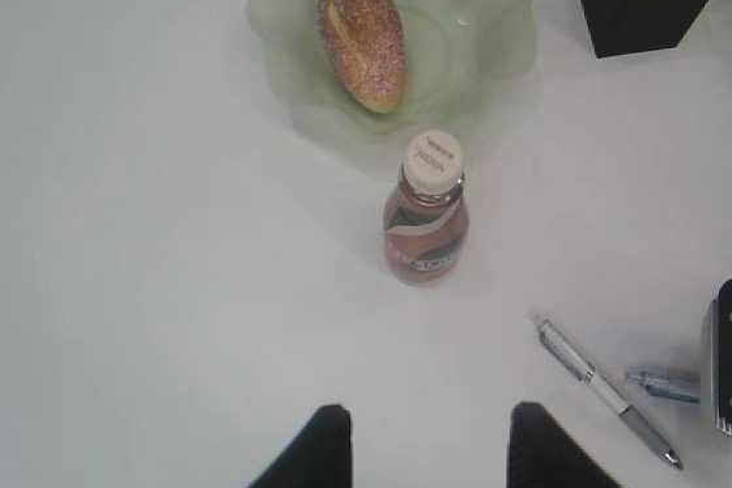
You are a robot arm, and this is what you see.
Input: What's the fingertip-to-target distance if the target is the grey pen seen at <553, 340>?
[a] 0.079 metres
[b] 0.365 metres
[c] 0.037 metres
[d] 0.170 metres
Output: [b] 0.365 metres
